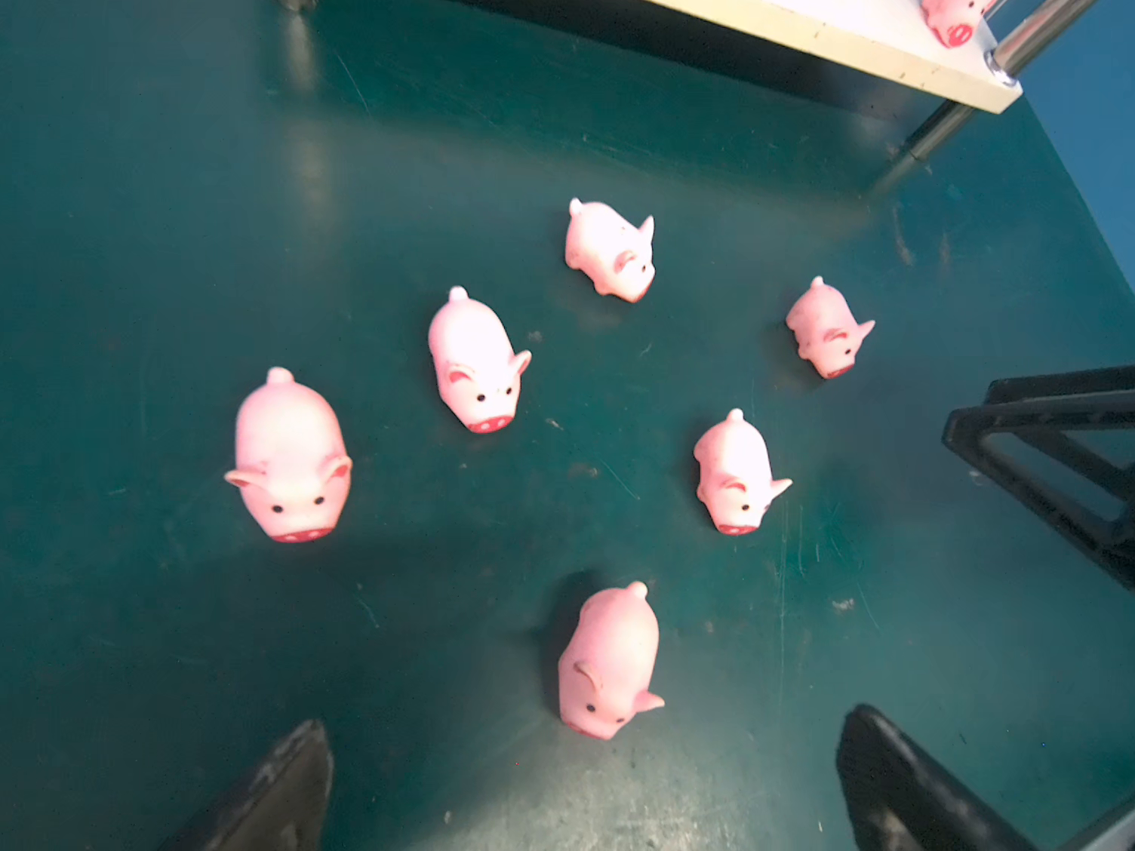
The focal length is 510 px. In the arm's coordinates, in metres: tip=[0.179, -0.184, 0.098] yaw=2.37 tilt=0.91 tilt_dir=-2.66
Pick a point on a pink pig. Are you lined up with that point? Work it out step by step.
Pink pig: pixel (292, 462)
Going straight down, the gripper lands at: (475, 705)
Error right in the image ≈ -0.066 m
Error up in the image ≈ 0.065 m
Image right, in the arm's axes = (cos(yaw), sin(yaw)) = (cos(2.37), sin(2.37)) = (-0.717, 0.697)
Image up, in the arm's axes = (-sin(yaw), cos(yaw)) = (-0.697, -0.717)
Move = error right * image right + error up * image up = -0.066 * (-0.717, 0.697) + 0.065 * (-0.697, -0.717) = (0.002, -0.093) m
Target = tip + move = (0.179, -0.184) + (0.002, -0.093) = (0.181, -0.277) m
Distance to move = sqrt(0.002^2 + (-0.093)^2) = 0.093 m
Lined up (within 0.02 m)? 0.093 >= 0.02, so no
